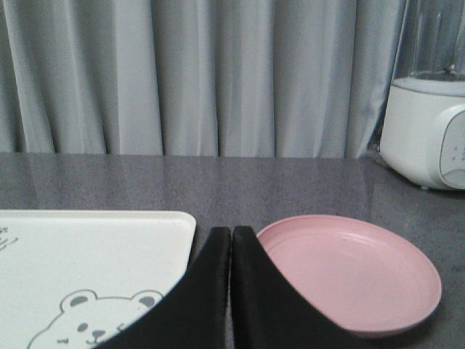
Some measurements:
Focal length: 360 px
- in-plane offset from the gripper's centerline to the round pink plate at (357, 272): right 14.3 centimetres, then down 19.2 centimetres
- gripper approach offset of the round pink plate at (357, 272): 23.4 centimetres
